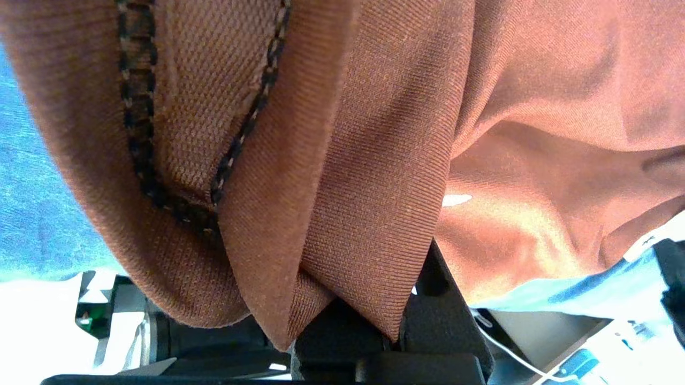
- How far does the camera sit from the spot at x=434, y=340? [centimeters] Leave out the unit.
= 7.3
